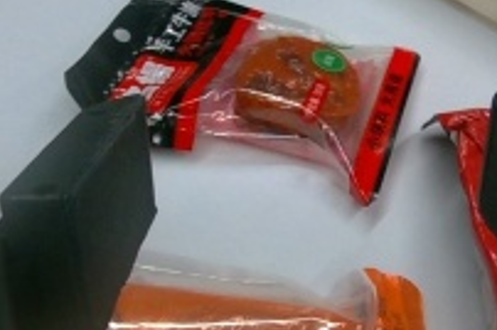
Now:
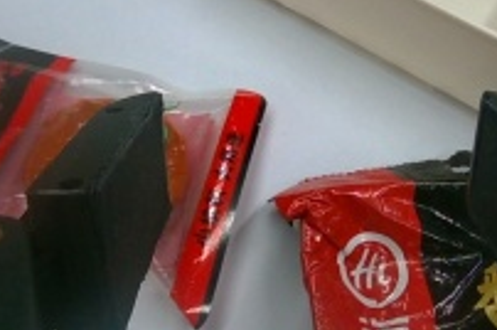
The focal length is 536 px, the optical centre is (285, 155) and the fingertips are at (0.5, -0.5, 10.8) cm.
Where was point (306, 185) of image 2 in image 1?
[461, 111]
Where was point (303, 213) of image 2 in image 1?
[462, 124]
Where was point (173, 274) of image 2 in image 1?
[352, 163]
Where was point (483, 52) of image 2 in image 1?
out of view
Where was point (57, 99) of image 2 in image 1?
[256, 36]
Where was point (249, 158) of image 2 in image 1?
[407, 96]
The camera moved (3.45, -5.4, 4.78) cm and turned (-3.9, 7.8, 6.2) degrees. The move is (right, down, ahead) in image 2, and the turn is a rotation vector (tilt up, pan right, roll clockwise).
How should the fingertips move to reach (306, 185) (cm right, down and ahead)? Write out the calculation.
In image 1: (461, 111)
Lens distortion: small
With the camera's turn undone = (461, 111) rotated by (3.9, -7.8, -6.2) degrees = (377, 62)
Disparity in y = 62 - 185 = -123 px
Pixels from centre = 62 - 155 = -93 px
Depth = (focal length * move down - pixels from centre * move ahead) / disparity = (536 * (-5.4) - (-93) * 4.78) / (-123) = (-2894.4 - (-444.54)) / (-123) = -2449.86 / (-123) = 19.9 cm
Right of the camera = (x - centre x) * depth / focal length = (306 - 285) * 19.9 / 536 = 0.8 cm
Down from the camera = (y - centre y) * depth / focal length = (185 - 155) * 19.9 / 536 = 1.1 cm
Offset = (right, down, depth) - fingertips = (0.8, 1.1, 19.9) - (0.5, -0.5, 10.8) = (0.3, 1.6, 9.1) cm
Is that point where the fingertips would close? no
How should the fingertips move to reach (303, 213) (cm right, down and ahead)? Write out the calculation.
In image 1: (462, 124)
Lens distortion: small
With the camera's turn undone = (462, 124) rotated by (3.9, -7.8, -6.2) degrees = (379, 74)
Disparity in y = 74 - 213 = -139 px
Pixels from centre = 74 - 155 = -81 px
Depth = (focal length * move down - pixels from centre * move ahead) / disparity = (536 * (-5.4) - (-81) * 4.78) / (-139) = (-2894.4 - (-387.18)) / (-139) = -2507.22 / (-139) = 18.0 cm
Right of the camera = (x - centre x) * depth / focal length = (303 - 285) * 18.0 / 536 = 0.6 cm
Down from the camera = (y - centre y) * depth / focal length = (213 - 155) * 18.0 / 536 = 1.9 cm
Offset = (right, down, depth) - fingertips = (0.6, 1.9, 18.0) - (0.5, -0.5, 10.8) = (0.1, 2.4, 7.2) cm
Is that point where the fingertips would close? no
